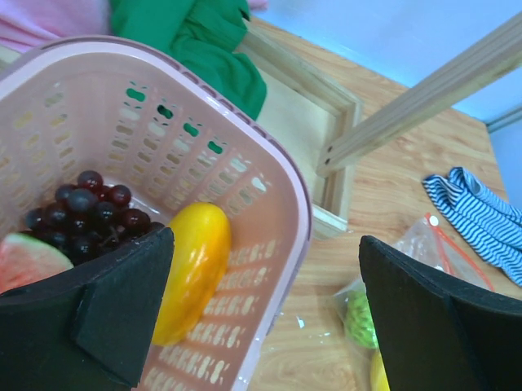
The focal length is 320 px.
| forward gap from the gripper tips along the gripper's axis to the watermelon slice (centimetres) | 1.2 |
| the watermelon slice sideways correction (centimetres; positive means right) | -14.8 |
